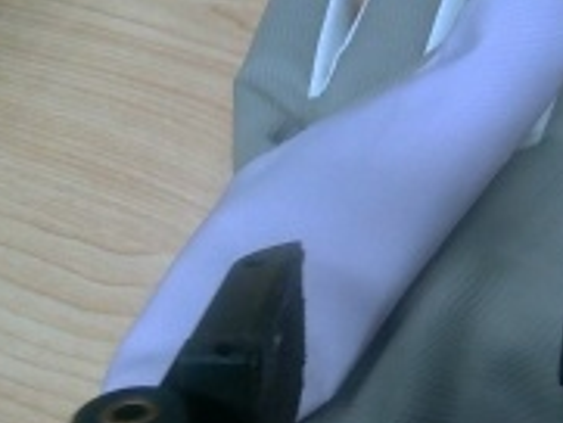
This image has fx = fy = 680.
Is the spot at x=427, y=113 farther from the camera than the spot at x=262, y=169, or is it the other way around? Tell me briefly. Probably the spot at x=262, y=169.
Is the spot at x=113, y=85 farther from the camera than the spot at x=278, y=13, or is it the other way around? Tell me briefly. Probably the spot at x=113, y=85.
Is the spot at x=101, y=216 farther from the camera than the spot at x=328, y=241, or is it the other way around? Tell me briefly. Probably the spot at x=101, y=216.
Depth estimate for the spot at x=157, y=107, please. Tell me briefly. Depth: 9.1 inches.
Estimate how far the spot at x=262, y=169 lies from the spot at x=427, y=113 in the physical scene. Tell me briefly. roughly 1.7 inches
